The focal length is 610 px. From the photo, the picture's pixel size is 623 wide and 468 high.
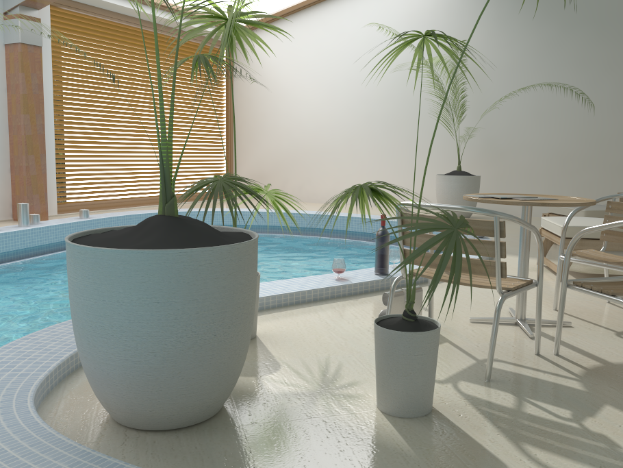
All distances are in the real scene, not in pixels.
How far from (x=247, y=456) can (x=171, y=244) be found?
0.71m

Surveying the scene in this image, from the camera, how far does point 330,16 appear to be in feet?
35.4

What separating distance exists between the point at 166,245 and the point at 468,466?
1173 mm

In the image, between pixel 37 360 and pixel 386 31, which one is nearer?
pixel 37 360

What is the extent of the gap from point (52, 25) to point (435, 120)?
19.6 feet

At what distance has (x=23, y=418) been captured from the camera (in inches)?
78.2

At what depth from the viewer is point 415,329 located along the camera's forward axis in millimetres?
2183

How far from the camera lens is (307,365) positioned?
2726 mm

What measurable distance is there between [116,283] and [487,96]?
28.7 ft

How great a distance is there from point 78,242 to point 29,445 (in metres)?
0.66

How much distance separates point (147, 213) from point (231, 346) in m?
6.63

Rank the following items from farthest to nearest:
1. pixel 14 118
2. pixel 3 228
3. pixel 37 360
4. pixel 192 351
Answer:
pixel 14 118
pixel 3 228
pixel 37 360
pixel 192 351

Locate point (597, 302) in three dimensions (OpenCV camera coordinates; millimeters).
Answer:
(1885, 451, 3961)

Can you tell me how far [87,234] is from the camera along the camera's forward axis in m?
2.27

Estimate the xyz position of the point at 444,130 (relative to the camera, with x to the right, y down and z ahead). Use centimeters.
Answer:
(221, -172, 1001)

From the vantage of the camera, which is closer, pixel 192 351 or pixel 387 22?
pixel 192 351

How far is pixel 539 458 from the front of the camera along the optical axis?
1.91 metres

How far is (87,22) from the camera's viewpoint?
30.3 feet

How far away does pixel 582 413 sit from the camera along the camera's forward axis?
2248 mm

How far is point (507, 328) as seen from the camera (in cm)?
334

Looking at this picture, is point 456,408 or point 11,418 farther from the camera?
point 456,408

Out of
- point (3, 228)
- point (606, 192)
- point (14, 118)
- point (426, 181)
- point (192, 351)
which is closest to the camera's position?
point (192, 351)

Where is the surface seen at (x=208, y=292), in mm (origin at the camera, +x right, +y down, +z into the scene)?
(-327, 187, 1942)
